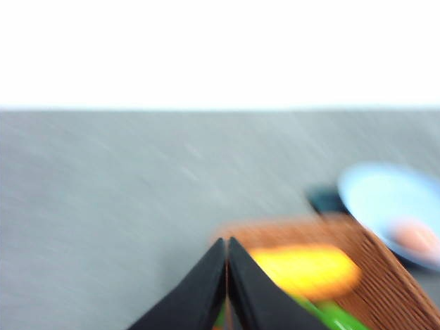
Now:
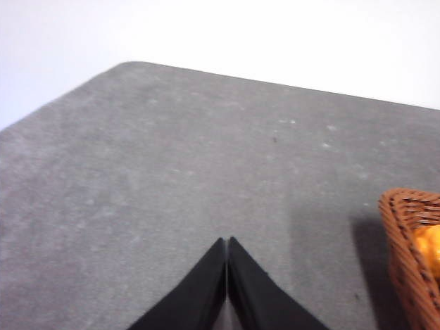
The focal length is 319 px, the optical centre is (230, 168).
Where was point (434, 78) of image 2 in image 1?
[278, 83]
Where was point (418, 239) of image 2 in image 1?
hidden
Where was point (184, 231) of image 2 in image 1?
[60, 313]
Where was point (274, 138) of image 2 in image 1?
[143, 179]
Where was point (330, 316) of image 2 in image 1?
out of view
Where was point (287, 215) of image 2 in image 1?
[156, 263]
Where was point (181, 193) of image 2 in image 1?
[54, 271]
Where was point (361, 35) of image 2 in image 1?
[209, 56]
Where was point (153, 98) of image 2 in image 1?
[12, 160]
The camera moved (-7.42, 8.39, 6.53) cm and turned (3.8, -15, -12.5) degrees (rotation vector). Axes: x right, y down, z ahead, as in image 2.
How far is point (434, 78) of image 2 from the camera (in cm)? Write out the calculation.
Match in image 1: (278, 83)
Lens distortion: small
Corrected for the turn = (278, 83) rotated by (-3.8, 15, 12.5) degrees = (384, 122)
Shift in x = 384 - 434 = -50 px
Pixels from centre = 384 - 230 = 154 px
Depth = (focal length * move right - pixels from centre * move ahead) / shift = (319 * (-7.42) - 154 * 6.53) / (-50) = (-2366.98 - 1005.62) / (-50) = -3372.6 / (-50) = 67.5 cm
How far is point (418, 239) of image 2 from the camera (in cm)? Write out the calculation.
Match in image 1: hidden, so can't triangulate
Depth by eye ~ 25.6 cm
